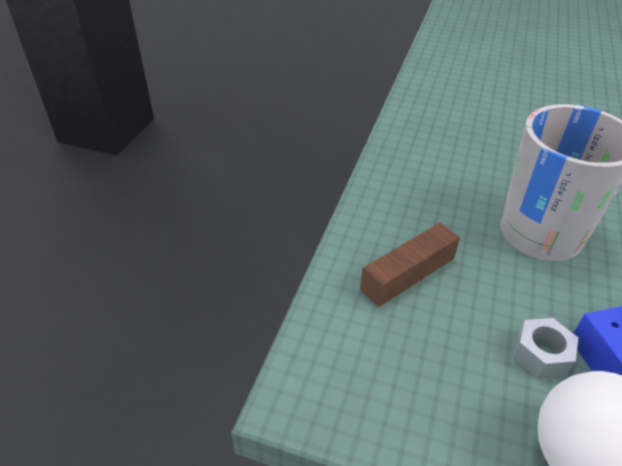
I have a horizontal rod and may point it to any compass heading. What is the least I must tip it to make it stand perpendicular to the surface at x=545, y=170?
3°

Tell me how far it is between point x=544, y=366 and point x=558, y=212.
11 centimetres

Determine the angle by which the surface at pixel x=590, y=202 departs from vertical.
4°

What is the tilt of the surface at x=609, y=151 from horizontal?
87°

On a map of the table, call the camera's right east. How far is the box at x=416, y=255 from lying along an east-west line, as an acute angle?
38°

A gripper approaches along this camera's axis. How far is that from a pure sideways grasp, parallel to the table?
44°

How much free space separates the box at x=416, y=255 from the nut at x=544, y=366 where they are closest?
7 centimetres

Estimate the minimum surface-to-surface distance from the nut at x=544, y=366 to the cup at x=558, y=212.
7 centimetres

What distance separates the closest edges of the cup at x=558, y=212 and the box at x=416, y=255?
5 centimetres

